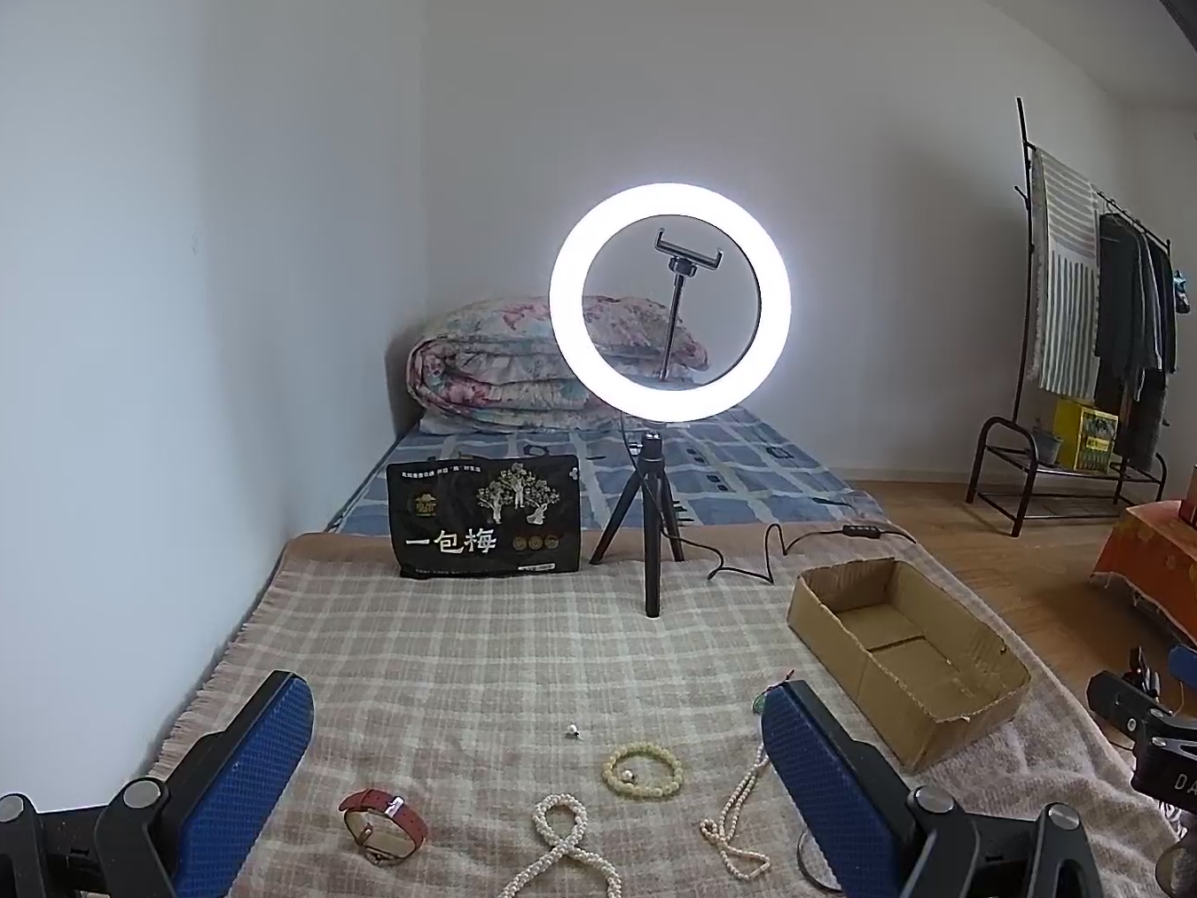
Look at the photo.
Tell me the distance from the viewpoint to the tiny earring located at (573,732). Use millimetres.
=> ~434 millimetres.
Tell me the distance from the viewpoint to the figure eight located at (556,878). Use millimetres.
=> ~309 millimetres.
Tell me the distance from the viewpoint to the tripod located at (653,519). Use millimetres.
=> ~607 millimetres.
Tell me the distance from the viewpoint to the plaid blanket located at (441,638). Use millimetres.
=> ~560 millimetres.
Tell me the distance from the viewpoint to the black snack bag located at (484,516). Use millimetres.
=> ~657 millimetres.
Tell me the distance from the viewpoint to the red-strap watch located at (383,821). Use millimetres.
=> ~309 millimetres.
